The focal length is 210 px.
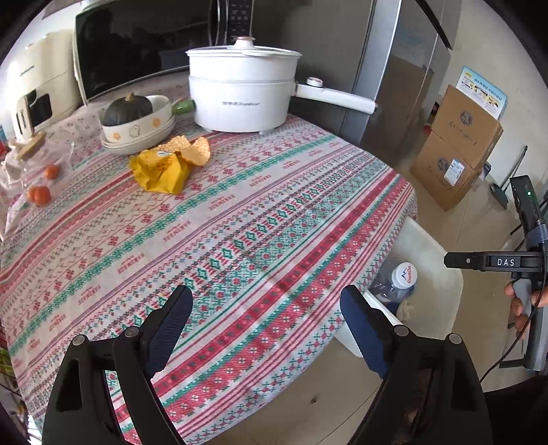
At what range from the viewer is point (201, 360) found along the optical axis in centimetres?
15.7

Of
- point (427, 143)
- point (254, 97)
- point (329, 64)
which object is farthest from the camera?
point (427, 143)

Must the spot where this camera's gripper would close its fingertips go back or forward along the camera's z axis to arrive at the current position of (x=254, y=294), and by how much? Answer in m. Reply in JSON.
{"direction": "forward", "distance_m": 0.072}

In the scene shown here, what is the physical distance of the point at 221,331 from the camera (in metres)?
0.177

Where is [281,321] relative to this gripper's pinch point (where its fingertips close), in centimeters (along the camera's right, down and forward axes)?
(1.3, 5.1, 5.6)

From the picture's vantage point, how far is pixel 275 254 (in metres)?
0.232

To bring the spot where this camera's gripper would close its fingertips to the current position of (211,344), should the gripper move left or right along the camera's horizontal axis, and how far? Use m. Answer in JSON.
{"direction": "left", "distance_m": 0.052}

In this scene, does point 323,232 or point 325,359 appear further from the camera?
point 325,359

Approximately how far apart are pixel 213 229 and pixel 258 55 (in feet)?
0.896

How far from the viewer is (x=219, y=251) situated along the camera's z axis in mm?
228

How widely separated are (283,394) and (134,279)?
396mm

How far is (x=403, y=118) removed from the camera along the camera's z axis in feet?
2.020

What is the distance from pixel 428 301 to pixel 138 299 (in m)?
0.559

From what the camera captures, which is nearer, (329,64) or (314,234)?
(314,234)

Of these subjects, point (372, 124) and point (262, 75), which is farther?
point (372, 124)

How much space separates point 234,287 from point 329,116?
570mm

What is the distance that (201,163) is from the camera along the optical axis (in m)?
0.301

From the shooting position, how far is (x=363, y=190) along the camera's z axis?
0.320m

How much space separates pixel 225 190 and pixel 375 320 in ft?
0.835

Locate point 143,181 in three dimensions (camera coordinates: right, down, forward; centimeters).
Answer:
(-18.4, -7.3, 26.5)

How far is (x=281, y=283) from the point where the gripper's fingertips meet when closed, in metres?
0.084

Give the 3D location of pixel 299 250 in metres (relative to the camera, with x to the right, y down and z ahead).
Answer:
(0.036, 0.023, 0.238)

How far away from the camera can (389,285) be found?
0.238 m

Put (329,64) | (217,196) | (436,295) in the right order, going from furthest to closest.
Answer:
(329,64) → (436,295) → (217,196)

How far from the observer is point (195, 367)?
0.152 meters

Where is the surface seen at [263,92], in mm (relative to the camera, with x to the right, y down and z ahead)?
(-9, -246, 315)

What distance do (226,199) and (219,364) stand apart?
0.200 meters
